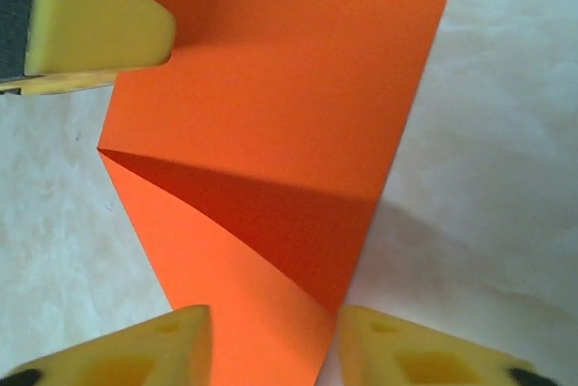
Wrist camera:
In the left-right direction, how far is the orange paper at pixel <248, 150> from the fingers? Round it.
left by 1cm
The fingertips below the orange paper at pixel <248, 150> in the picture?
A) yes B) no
A)
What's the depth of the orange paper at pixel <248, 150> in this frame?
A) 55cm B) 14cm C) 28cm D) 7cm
B)
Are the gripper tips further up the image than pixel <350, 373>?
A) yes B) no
A)
